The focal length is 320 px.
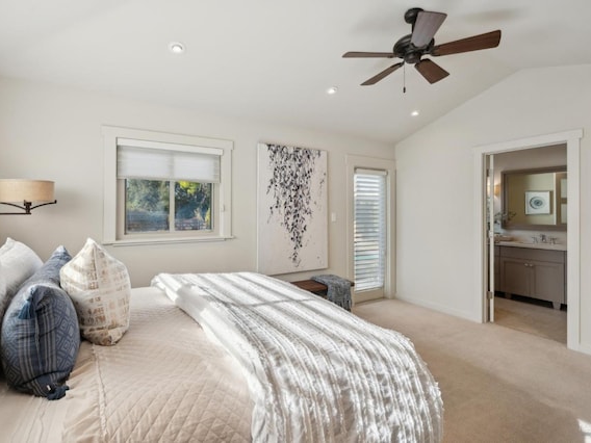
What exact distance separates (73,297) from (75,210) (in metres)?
1.92

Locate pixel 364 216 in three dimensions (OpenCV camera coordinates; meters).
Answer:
(1.00, -0.07, 4.73)

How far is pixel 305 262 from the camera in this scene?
408 cm

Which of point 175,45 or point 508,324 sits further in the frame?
point 508,324

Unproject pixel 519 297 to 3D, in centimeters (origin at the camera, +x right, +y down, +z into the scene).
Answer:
(344, 118, 509)

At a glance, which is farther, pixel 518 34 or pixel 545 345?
pixel 545 345

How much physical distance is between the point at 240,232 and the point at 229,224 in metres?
0.17

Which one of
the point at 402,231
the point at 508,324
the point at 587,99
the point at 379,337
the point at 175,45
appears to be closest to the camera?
the point at 379,337

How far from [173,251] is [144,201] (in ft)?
1.93

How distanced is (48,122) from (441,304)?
486 cm

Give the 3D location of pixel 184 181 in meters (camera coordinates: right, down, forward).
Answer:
(-1.20, -0.43, 3.40)

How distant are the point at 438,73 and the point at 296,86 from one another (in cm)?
134

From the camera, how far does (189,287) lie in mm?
1926

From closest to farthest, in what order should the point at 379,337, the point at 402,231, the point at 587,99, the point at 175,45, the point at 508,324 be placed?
the point at 379,337, the point at 175,45, the point at 587,99, the point at 508,324, the point at 402,231

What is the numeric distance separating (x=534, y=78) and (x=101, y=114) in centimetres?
441

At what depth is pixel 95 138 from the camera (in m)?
2.87

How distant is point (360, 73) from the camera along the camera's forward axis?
3.18m

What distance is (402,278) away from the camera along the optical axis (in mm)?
4939

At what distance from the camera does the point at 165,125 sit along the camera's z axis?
320 cm

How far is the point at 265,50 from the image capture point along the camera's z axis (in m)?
2.70

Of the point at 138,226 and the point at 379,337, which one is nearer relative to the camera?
the point at 379,337

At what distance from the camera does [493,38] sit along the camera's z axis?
213 centimetres

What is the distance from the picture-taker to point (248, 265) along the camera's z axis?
12.2 ft
